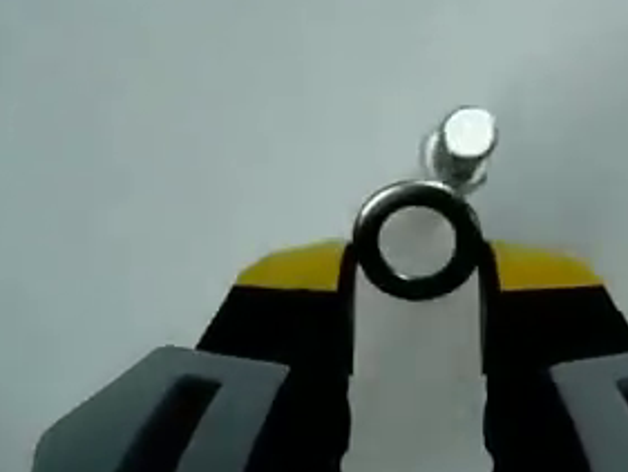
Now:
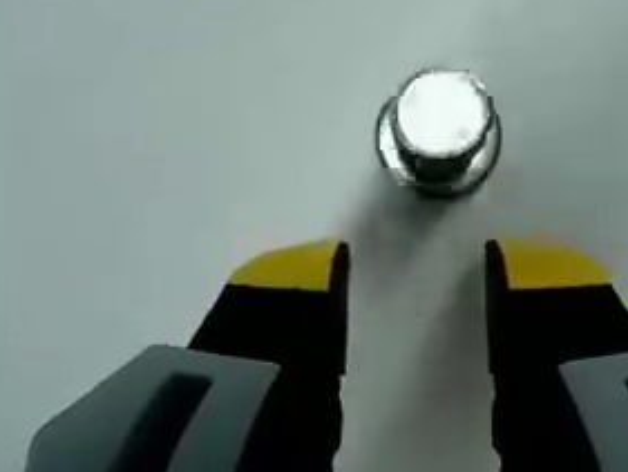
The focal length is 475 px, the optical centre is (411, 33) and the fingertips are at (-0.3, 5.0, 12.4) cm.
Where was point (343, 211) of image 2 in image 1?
[352, 213]
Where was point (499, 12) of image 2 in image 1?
[509, 84]
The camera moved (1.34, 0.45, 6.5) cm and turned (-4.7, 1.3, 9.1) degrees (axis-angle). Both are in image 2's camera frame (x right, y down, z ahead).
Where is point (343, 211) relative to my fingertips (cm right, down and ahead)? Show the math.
Same point in image 1: (352, 213)
Lens distortion: too large to triangulate
Depth by eye ~ 14.3 cm
Right of the camera ~ -2.2 cm
Down from the camera ~ 5.7 cm
Offset = (right, down, depth) - fingertips = (-2.2, 5.7, 14.3) - (-0.3, 5.0, 12.4) = (-1.9, 0.7, 1.9) cm
Would the fingertips close on that exact spot? no
